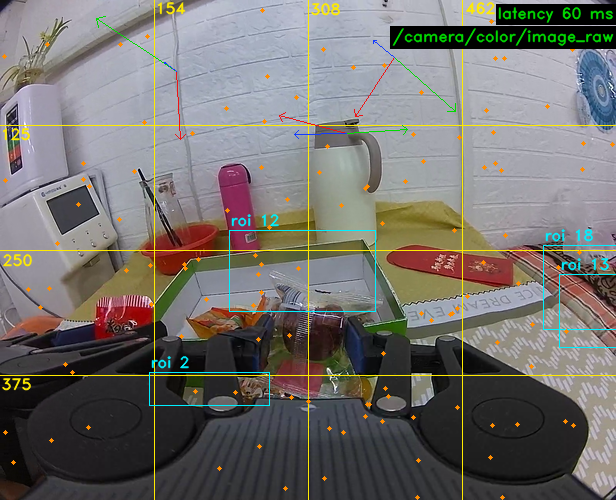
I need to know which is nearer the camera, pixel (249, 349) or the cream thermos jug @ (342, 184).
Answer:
Pixel (249, 349)
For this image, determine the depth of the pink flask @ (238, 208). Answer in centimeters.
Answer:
Approximately 58.2 cm
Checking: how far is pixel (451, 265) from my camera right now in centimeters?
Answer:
Approximately 44.5 cm
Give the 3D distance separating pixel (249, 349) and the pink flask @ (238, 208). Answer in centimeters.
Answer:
Approximately 51.9 cm
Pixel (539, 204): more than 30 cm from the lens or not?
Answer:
Yep
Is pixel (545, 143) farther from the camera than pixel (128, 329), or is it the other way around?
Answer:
Pixel (545, 143)
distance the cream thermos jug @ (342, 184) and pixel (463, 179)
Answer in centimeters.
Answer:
Approximately 33.5 cm
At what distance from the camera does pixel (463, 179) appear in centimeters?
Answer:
Approximately 62.1 cm
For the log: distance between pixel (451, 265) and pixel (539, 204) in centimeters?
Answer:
Approximately 49.8 cm
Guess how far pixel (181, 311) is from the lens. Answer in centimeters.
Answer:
Approximately 37.1 cm
